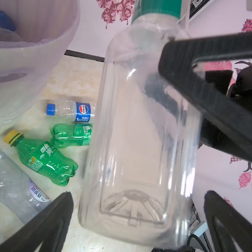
The gripper's remaining advance to be level with the blue Pepsi bottle at 83,111 is 321mm.
The green bottle at 43,159 has a depth from the camera of 305mm.
